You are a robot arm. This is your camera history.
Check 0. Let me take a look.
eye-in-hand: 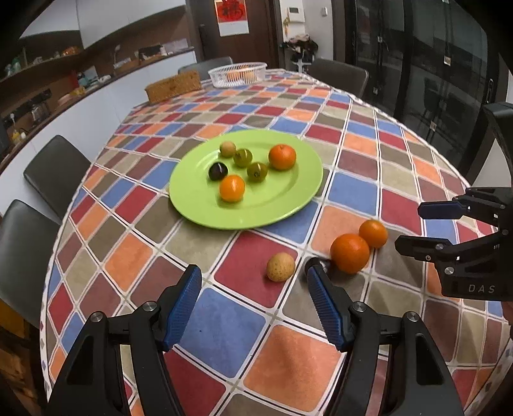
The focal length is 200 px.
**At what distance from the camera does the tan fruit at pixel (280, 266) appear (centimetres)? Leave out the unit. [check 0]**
17.0

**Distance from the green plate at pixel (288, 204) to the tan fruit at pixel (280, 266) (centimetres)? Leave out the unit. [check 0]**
7.7

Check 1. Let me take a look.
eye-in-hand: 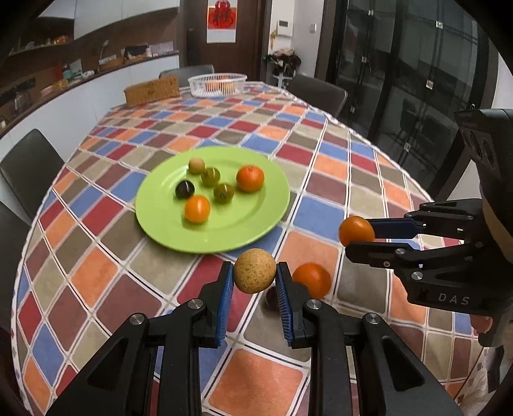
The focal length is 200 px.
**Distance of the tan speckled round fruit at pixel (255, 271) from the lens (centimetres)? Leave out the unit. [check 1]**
10.6

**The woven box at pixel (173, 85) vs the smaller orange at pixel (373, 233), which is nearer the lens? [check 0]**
smaller orange

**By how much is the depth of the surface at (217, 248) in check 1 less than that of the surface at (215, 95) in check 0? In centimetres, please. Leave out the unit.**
41.1

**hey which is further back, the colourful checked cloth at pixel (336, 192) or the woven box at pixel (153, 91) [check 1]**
woven box

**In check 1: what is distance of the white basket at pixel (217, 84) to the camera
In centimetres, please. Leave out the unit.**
62.3

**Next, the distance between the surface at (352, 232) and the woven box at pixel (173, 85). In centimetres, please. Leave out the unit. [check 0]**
90.3

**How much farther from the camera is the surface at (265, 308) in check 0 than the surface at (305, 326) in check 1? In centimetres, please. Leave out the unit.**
9.9

